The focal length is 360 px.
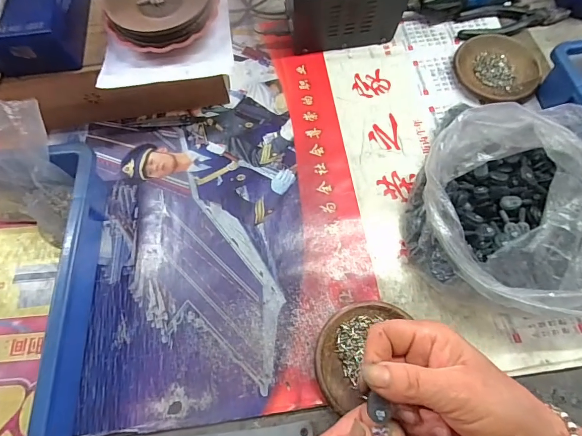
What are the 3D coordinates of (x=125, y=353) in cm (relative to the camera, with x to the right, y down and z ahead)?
(-17.9, 14.4, 40.1)

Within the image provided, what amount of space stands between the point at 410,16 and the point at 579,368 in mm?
502

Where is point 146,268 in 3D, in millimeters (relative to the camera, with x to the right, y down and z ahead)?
(-171, 58, 432)

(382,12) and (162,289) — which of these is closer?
(162,289)

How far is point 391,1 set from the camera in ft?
1.529

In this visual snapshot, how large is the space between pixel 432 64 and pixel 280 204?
0.306 metres

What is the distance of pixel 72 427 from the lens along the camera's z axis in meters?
0.368

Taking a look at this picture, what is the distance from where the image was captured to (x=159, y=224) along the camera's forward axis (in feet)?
1.481

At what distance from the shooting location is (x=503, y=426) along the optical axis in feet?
0.757

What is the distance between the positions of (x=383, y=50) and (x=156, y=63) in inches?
12.73

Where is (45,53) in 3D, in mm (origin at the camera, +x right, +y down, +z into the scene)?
(-270, -181, 384)

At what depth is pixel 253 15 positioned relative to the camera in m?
0.549

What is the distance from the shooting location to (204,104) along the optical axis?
50.6 cm

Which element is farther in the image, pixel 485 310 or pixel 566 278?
pixel 485 310

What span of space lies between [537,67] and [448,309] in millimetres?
358

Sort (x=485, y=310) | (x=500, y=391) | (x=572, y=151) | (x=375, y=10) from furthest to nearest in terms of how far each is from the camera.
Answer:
(x=375, y=10) → (x=485, y=310) → (x=572, y=151) → (x=500, y=391)

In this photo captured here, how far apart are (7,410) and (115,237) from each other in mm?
196

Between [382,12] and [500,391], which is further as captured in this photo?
[382,12]

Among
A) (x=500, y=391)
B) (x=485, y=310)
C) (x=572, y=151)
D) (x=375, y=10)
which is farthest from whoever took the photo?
(x=375, y=10)

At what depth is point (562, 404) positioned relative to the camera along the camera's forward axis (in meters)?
0.374

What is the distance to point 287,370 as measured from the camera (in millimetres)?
390

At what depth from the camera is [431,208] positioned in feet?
1.278

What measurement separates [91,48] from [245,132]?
20.9 centimetres
